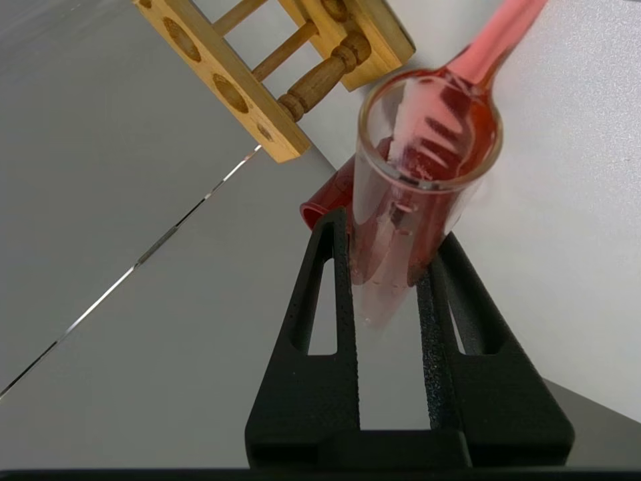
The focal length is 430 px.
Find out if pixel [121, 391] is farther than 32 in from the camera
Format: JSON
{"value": false}
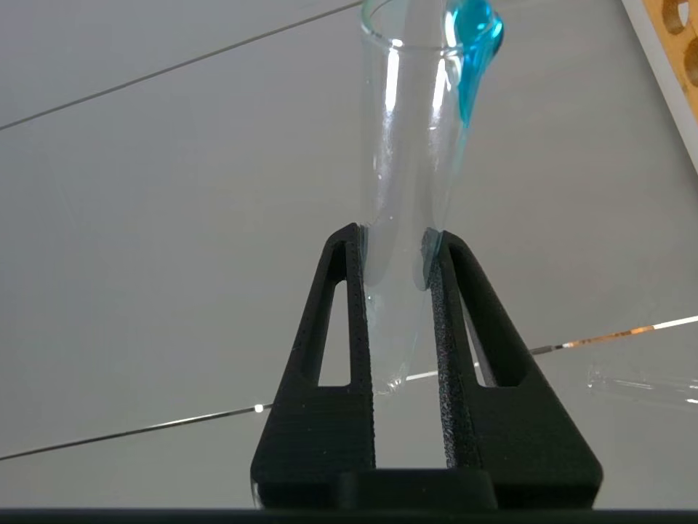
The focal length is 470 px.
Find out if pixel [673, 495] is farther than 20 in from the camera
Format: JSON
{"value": false}
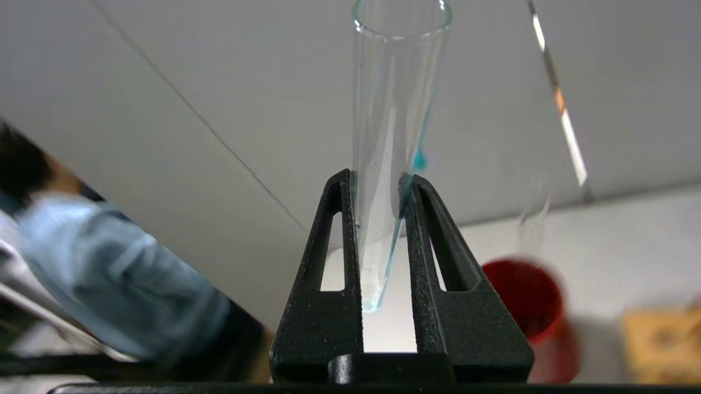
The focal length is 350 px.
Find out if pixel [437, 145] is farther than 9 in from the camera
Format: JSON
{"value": true}
